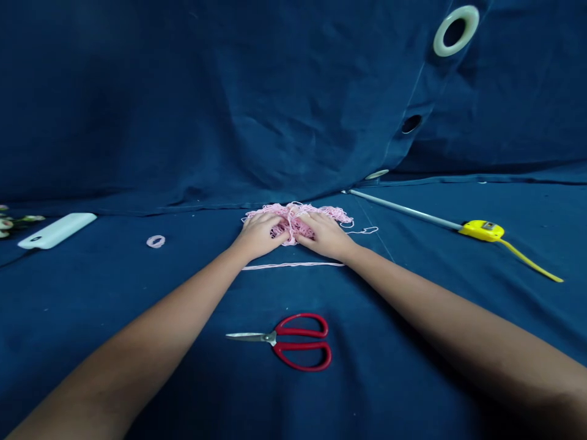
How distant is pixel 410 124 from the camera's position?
1.513 feet

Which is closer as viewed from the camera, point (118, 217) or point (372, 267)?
point (372, 267)

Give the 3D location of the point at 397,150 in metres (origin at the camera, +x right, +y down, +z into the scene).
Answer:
(0.271, -0.241, 0.515)

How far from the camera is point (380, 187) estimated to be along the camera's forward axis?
25.92 inches

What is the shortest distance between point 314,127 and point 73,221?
67.9cm

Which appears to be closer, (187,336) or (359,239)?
(187,336)

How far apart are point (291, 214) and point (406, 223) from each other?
0.294 meters

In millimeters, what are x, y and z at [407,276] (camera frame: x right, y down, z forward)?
(170, 112, 300)

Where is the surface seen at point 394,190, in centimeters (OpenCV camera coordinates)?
(33.7, -13.3, 66.1)

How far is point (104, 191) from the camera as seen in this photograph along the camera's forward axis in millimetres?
521

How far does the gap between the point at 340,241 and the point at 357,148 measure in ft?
1.022

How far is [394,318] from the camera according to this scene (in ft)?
0.976

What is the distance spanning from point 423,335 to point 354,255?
0.157 meters

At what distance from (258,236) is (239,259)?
0.228ft

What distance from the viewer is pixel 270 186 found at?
53.0 cm

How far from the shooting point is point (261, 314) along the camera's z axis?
305mm

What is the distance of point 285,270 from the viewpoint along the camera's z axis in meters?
0.373

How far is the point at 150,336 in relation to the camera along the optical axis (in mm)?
222

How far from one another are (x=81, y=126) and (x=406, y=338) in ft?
2.871

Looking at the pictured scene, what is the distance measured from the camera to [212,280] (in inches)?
11.80

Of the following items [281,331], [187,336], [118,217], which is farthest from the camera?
[118,217]

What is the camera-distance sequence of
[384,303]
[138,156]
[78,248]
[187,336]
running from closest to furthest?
[187,336] < [384,303] < [78,248] < [138,156]

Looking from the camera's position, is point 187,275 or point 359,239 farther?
point 359,239
